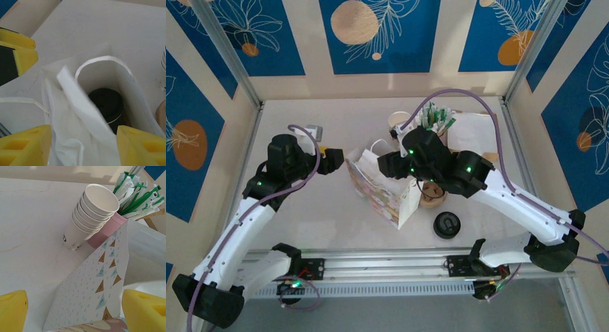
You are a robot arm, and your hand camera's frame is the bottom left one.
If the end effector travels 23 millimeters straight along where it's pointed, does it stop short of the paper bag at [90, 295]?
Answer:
yep
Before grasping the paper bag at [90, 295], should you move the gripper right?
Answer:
yep
